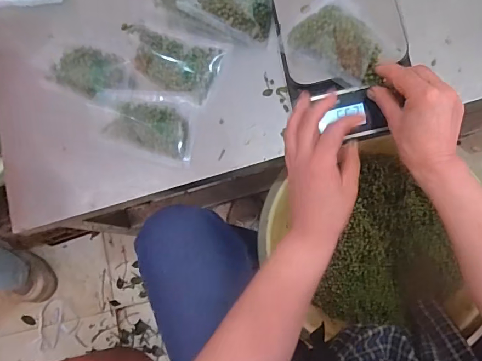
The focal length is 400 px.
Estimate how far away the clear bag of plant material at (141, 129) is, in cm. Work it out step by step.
Endpoints: (92, 100), (190, 130)
Actual span ≈ 13.7 cm
Span in the image = √((190 - 92)² + (130 - 100)²) = 102 px
Depth = focal length × actual span / span in the image = 400 × 13.7 / 102 = 53.7 cm
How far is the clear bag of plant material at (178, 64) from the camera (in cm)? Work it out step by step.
Endpoints: (122, 29), (223, 58)
Actual span ≈ 14.4 cm
Span in the image = √((223 - 122)² + (58 - 29)²) = 105 px
Depth = focal length × actual span / span in the image = 400 × 14.4 / 105 = 54.9 cm
